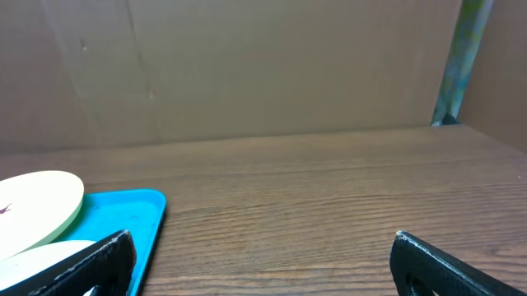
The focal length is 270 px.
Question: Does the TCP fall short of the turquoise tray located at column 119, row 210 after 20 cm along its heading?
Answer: yes

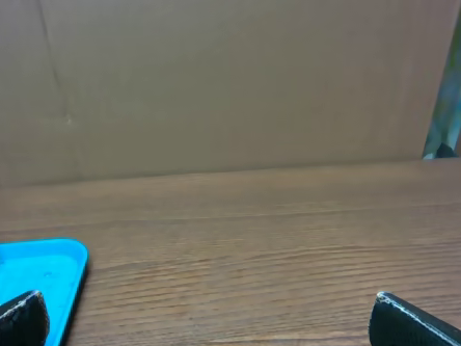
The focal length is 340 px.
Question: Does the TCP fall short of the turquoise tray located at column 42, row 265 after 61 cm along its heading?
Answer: no

